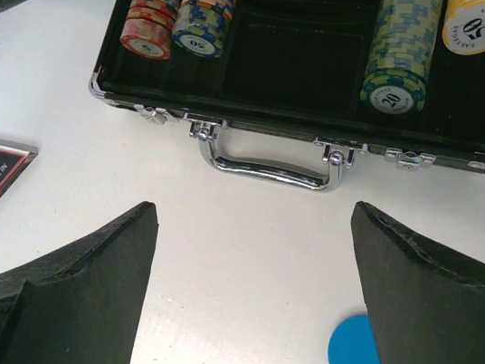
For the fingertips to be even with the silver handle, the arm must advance 3.5 in.
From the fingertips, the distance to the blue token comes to 6.3 in.
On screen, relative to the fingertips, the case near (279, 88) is higher.
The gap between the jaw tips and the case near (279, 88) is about 6.1 in.
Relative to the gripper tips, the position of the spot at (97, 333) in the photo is lower.
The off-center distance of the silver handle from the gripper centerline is 0.9 in to the right.
